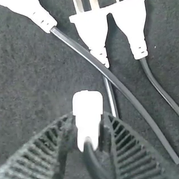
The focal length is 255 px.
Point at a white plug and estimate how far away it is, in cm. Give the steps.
Position in the image: (87, 116)
Endpoints: (75, 120), (101, 120)
Span in pixels = 101 - 75 = 26 px
Actual span: about 1.3 cm
Distance from the camera = focal length * actual span / span in pixels = 255 * 1.3 / 26 = 12.8 cm
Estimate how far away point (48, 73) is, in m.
0.18
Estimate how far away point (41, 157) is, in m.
0.10
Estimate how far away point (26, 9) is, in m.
0.16
